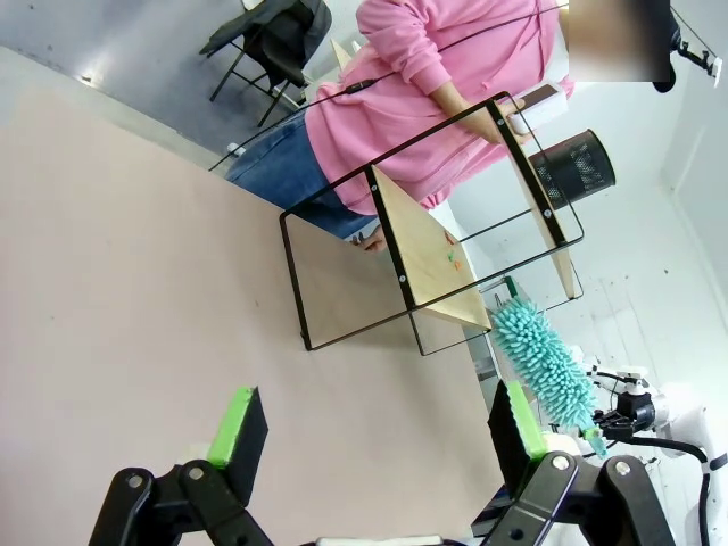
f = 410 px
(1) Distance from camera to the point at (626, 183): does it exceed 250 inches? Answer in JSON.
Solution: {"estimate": false}
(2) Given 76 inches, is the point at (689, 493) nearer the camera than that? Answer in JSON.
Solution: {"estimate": false}
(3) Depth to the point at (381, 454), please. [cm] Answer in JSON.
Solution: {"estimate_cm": 56.3}
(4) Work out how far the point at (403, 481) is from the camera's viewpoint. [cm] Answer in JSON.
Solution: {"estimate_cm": 58.3}
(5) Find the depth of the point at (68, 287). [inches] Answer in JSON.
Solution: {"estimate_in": 10.3}
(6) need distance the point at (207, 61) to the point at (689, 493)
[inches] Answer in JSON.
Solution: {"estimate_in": 190.4}
